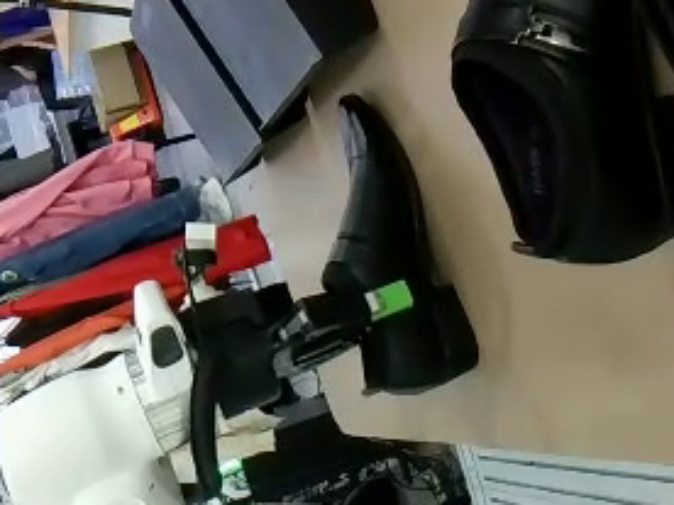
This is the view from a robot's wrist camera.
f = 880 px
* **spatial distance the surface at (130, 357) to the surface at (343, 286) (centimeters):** 19.1
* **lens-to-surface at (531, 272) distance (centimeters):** 64.3
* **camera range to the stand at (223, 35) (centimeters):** 87.7
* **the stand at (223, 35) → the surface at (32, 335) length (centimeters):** 149.2
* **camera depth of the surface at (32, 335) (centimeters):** 215.0
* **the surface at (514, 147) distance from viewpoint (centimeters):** 47.0
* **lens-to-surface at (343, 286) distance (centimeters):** 75.3
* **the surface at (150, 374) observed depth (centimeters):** 64.7
